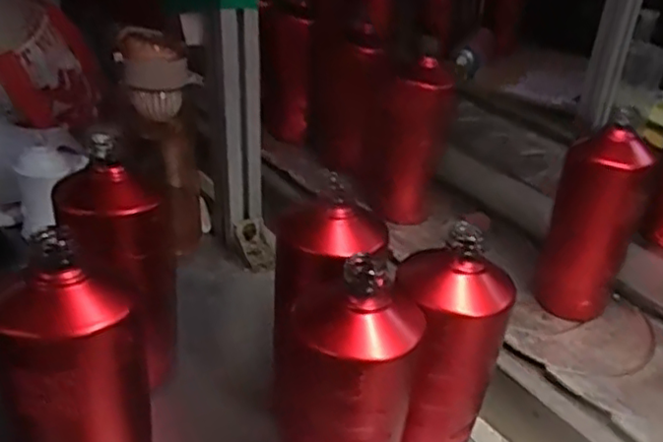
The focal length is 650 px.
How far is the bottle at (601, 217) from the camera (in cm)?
65.0
